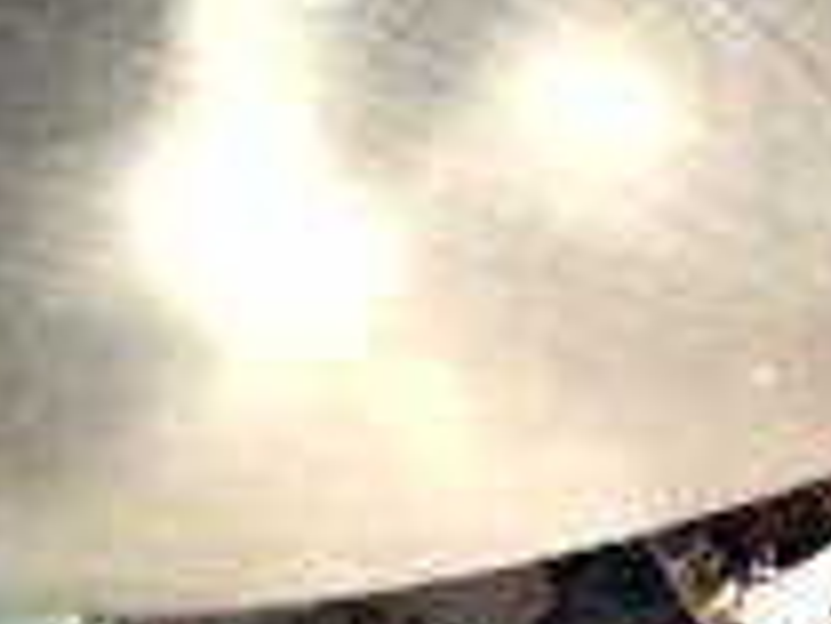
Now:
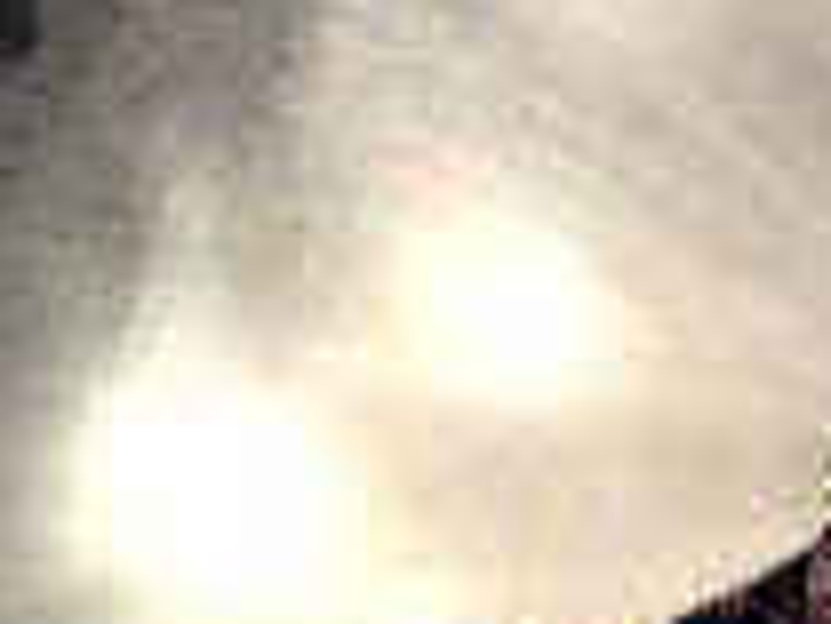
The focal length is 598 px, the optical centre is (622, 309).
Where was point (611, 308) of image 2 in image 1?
[817, 186]
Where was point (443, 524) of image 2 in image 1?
[573, 386]
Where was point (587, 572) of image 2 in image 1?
[688, 446]
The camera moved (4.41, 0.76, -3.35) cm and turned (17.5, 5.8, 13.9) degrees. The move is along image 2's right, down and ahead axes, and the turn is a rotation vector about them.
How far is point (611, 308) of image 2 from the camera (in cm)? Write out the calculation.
Same point in image 1: (817, 186)
Lens distortion: small
Without the rotation = (817, 186) rotated by (-17.5, -5.8, -13.9) degrees = (736, 336)
Shift in x = 736 - 611 = 125 px
Pixels from centre = 736 - 622 = 114 px
Depth = (focal length · move right - pixels from centre · move ahead) / shift = (598 · 4.41 - 114 · (-3.35)) / 125 = (2637.18 - (-381.9)) / 125 = 3019.08 / 125 = 24.2 cm
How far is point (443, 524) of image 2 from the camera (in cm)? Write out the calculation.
Same point in image 1: (573, 386)
Lens distortion: too large to triangulate
Estimated depth ≈ 20.6 cm
